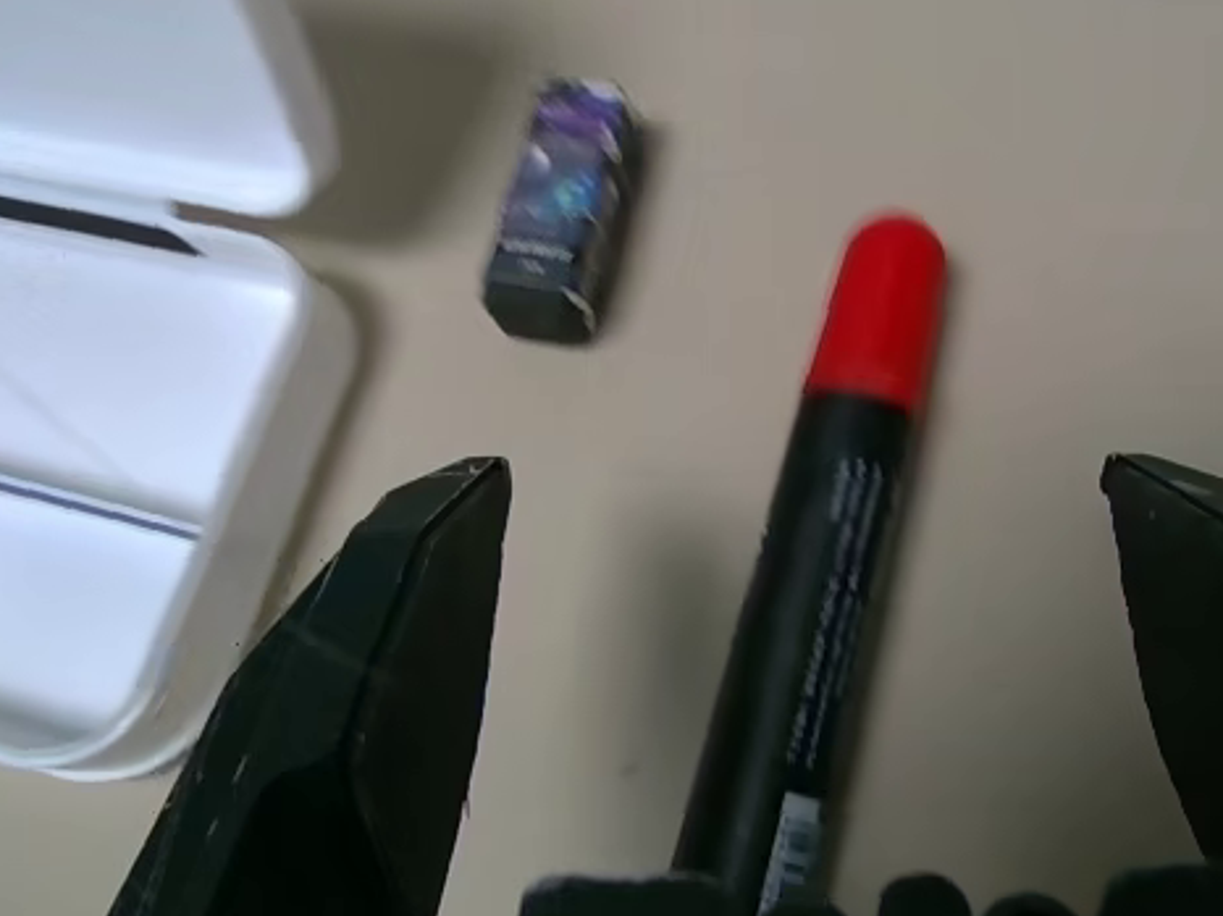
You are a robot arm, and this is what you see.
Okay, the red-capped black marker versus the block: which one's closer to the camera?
Comparing the red-capped black marker with the block, the nearer to the camera is the red-capped black marker.
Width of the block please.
A grasp on the block requires a jaw opening of about 2.1 centimetres.
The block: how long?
The physical length of the block comes to roughly 4.5 centimetres.
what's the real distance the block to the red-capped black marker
Taking depth into account, the block and the red-capped black marker are 7.1 centimetres apart.
